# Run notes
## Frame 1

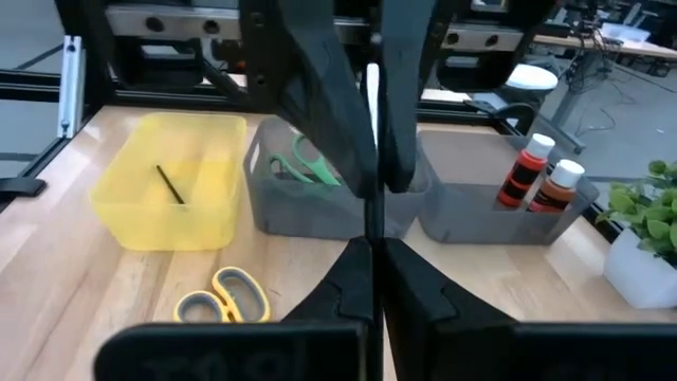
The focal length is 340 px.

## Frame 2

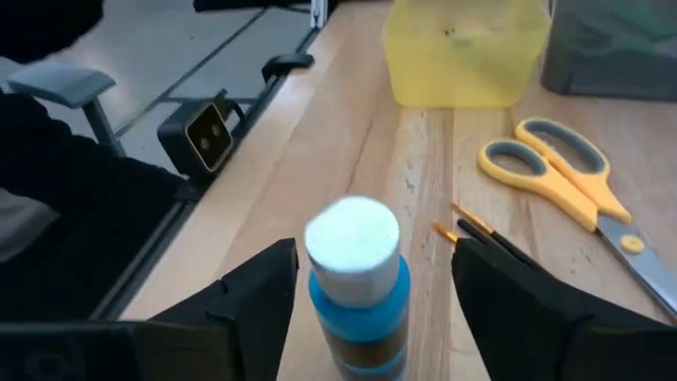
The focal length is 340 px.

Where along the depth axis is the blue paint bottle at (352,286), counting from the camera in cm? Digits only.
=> 9.2
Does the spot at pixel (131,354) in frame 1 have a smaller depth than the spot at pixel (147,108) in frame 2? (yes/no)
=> Yes
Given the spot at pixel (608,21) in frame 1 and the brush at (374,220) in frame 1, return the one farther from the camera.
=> spot at pixel (608,21) in frame 1
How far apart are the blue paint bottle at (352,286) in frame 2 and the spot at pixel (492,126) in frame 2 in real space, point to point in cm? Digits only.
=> 23.8
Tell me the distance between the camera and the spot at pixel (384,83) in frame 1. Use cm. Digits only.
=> 10.6
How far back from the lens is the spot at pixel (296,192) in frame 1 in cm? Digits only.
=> 33.8
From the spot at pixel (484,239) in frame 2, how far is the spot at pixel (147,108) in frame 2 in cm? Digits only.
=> 243.7
